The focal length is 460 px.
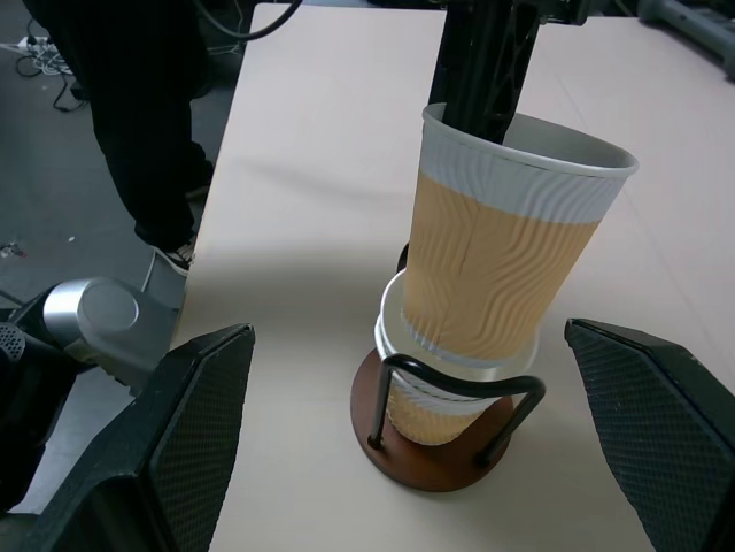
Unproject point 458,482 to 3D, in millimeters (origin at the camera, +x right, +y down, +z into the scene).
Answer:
(60, 127, 270)

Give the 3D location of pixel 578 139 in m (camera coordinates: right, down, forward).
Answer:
(0.085, -0.052, 0.175)

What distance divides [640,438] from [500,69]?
0.13 meters

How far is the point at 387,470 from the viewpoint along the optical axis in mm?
276

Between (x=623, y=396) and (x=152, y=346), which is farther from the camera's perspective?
(x=152, y=346)

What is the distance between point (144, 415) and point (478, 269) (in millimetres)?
124

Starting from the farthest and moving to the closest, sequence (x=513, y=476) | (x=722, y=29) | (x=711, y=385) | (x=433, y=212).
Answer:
(x=722, y=29)
(x=513, y=476)
(x=433, y=212)
(x=711, y=385)

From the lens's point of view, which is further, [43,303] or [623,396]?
[43,303]

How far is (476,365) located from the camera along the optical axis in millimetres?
193

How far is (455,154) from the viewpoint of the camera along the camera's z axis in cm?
14.4

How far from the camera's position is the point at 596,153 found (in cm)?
16.9

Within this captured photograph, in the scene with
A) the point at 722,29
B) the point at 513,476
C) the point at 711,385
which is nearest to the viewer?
the point at 711,385

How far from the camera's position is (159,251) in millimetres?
1278

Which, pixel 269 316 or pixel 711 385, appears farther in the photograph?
pixel 269 316

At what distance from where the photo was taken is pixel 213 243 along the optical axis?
1.281 ft

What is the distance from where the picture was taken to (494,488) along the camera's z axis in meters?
0.27

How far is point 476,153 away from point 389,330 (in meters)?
0.10

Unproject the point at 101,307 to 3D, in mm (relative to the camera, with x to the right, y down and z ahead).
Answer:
(-255, 34, 441)

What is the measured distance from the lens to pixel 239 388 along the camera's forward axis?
9.1cm

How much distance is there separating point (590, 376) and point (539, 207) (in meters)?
0.06

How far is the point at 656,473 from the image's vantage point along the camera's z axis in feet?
0.23

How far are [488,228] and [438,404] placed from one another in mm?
103

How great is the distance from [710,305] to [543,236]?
13.02 inches
